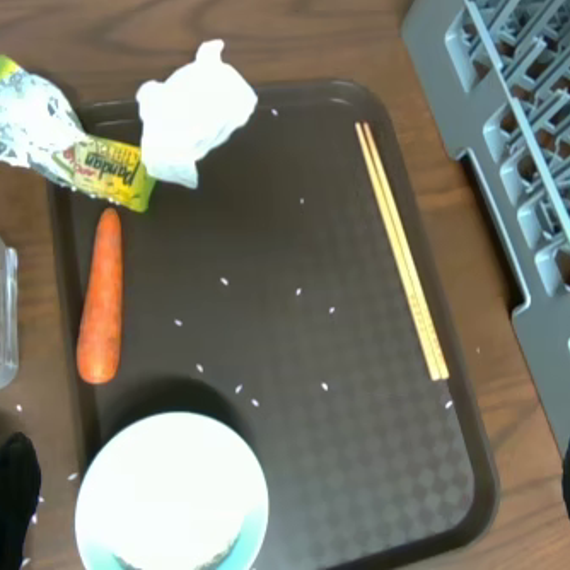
To make space for a caption beside the white tissue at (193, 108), away from the carrot, should the image be padded on the right or left edge?
A: left
B: right
Answer: B: right
If the white tissue tows the carrot behind it, which way is the pair heading in the image, right or left?
A: right
B: left
Answer: A: right
